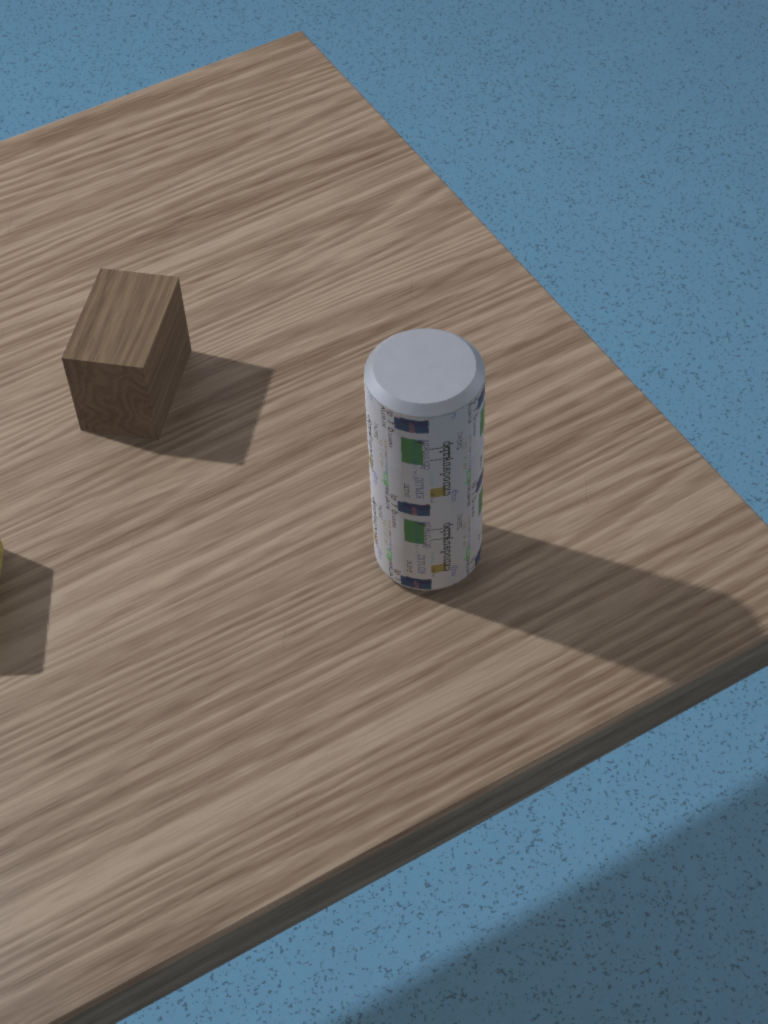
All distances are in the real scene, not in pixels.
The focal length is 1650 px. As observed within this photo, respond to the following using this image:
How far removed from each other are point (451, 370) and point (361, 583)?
142 mm

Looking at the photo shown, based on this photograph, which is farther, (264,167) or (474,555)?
(264,167)

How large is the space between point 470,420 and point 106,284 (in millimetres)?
251

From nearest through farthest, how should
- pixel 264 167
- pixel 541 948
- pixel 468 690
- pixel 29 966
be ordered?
pixel 29 966
pixel 468 690
pixel 264 167
pixel 541 948

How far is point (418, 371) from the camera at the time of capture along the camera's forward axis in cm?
71.4

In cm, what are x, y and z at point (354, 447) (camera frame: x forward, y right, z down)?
(86.6, -1.5, -3.4)

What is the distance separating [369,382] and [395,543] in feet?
0.319

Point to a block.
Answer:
[128, 353]

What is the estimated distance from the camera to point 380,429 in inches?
28.45

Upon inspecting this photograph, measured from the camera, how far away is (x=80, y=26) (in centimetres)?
237.2

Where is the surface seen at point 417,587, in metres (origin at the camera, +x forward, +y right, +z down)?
(0.800, 0.016, 0.037)

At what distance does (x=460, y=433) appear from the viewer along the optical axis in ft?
2.357

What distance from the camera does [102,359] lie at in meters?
0.835

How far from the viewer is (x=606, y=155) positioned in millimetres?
2156

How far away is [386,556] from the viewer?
0.795 m

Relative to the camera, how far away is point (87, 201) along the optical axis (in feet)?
3.267

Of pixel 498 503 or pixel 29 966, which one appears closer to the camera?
pixel 29 966

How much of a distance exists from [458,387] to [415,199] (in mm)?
310
